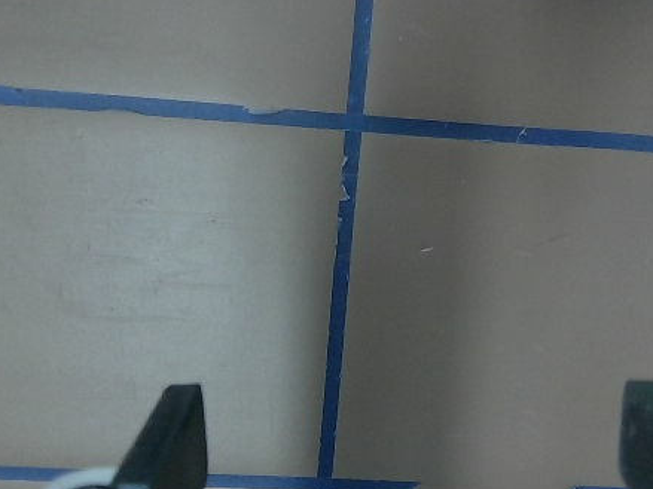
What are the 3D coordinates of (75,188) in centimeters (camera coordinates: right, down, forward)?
(-14.5, -3.3, 41.0)

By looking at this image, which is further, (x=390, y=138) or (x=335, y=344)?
(x=335, y=344)

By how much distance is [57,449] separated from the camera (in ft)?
1.487

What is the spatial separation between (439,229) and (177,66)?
7.06 inches

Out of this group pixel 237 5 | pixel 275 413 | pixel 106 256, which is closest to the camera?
pixel 237 5

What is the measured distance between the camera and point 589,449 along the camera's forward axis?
459 mm

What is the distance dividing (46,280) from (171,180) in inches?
3.84

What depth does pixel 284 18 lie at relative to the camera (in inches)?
15.30

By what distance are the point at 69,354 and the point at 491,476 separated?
283 mm

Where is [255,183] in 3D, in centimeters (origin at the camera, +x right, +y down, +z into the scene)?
(-4.2, -3.6, 41.1)

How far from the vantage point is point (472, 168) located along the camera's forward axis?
1.348 feet

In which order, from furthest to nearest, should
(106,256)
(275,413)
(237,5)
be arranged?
(275,413) → (106,256) → (237,5)

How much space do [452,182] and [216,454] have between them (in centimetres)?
23.0

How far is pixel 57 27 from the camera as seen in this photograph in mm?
389

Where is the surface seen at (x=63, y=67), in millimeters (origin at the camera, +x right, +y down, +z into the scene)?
(-147, -99, 394)

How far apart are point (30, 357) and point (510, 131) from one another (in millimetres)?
322

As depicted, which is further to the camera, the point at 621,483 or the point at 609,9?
the point at 621,483

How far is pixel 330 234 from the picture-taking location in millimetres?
419

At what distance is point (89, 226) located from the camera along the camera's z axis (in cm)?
41.6

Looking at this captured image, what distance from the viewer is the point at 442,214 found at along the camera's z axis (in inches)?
16.45

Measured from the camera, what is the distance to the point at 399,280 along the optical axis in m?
0.428

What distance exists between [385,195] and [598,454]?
0.229 meters

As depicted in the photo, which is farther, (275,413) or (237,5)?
(275,413)
